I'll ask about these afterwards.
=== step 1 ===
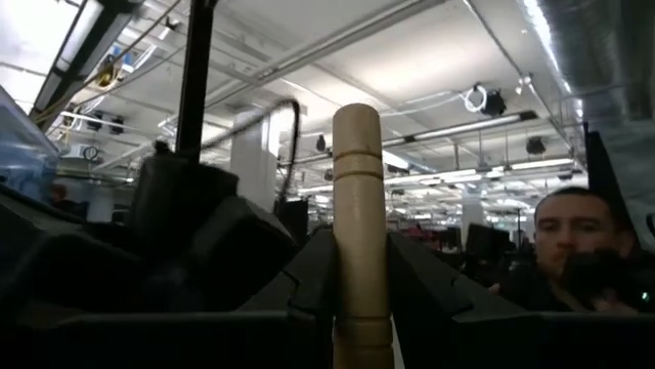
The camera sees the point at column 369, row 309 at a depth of 87 millimeters.
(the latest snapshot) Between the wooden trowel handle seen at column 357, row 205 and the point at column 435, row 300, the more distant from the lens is the wooden trowel handle seen at column 357, row 205.
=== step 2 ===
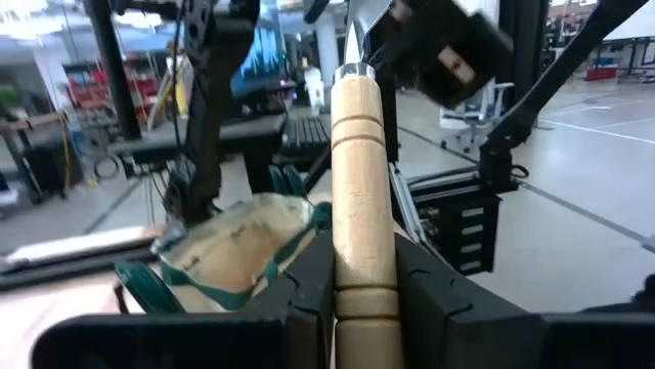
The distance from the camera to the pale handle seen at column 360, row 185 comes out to 95 millimeters.
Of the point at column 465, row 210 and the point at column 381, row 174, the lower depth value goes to the point at column 381, row 174.
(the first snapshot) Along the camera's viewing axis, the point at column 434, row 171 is 4903 millimeters out.
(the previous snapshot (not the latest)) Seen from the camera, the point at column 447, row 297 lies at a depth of 64 millimeters.
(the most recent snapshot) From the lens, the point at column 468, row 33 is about 206 millimeters away.
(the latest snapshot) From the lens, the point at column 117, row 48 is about 877 millimeters away.
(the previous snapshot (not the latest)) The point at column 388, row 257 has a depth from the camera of 94 millimeters.
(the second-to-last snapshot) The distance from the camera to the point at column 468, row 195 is 4894 millimeters.
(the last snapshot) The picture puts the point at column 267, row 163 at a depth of 1010 millimeters.
